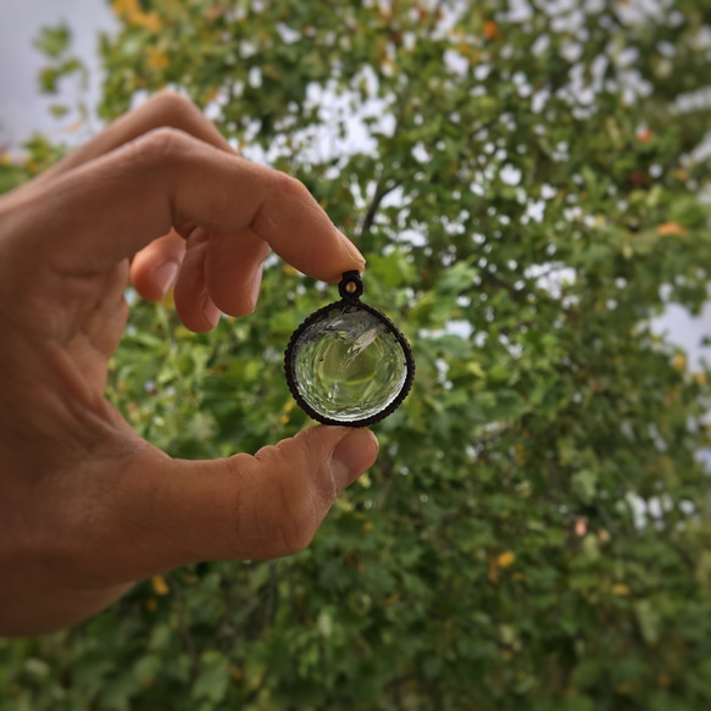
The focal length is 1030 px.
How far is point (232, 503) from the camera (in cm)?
23.2
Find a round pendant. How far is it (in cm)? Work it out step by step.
Location: (349, 361)
Edge pixels: (344, 273), (353, 426)
Span in the image = sqrt((353 - 344)^2 + (426 - 273)^2) = 153 px
Real span ≈ 3.6 cm
Depth = focal length * real span / span in the image = 1030 * 3.6 / 153 = 24.2 cm
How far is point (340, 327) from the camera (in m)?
0.241
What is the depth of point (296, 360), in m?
0.244
